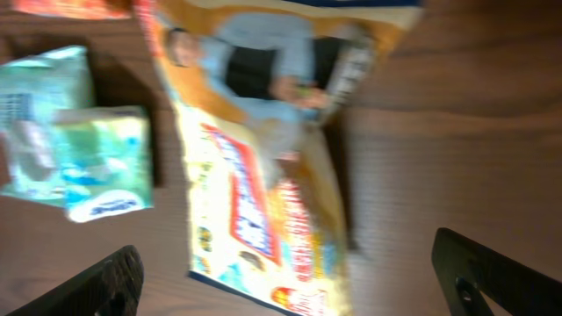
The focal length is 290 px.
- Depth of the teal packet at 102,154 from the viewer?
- The distance between the lens and the teal packet at 102,154 is 18 cm.
